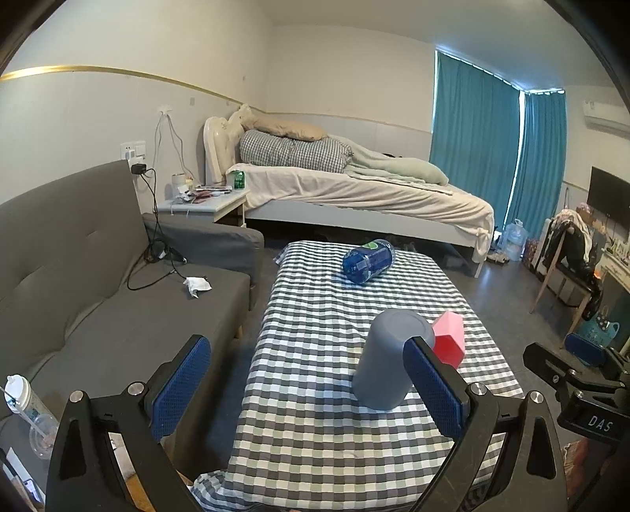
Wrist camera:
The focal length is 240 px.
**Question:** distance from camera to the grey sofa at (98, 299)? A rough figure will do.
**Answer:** ~59 cm

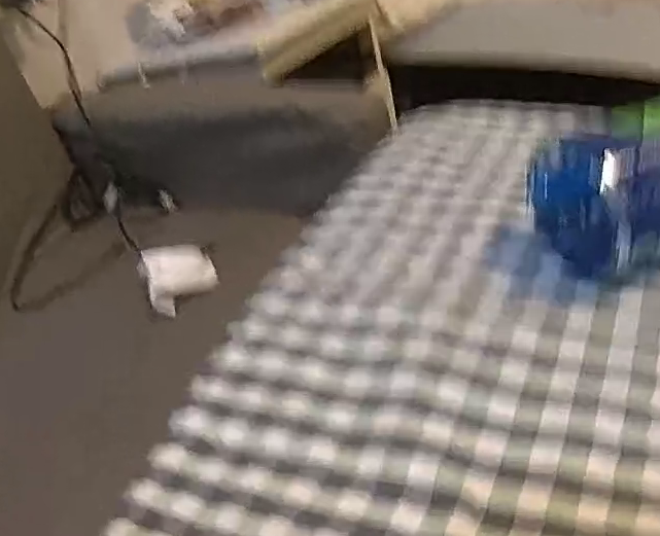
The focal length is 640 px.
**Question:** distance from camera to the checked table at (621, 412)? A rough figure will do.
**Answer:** ~21 cm

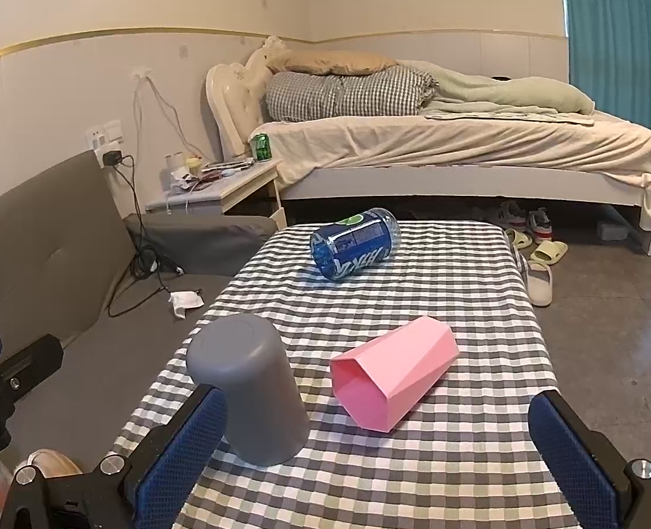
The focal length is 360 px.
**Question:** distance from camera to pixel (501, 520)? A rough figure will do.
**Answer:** ~17 cm

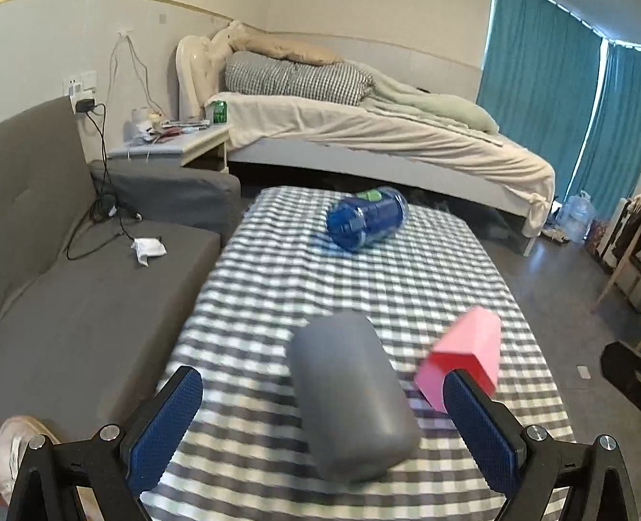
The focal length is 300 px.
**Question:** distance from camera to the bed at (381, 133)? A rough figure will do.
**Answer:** ~132 cm

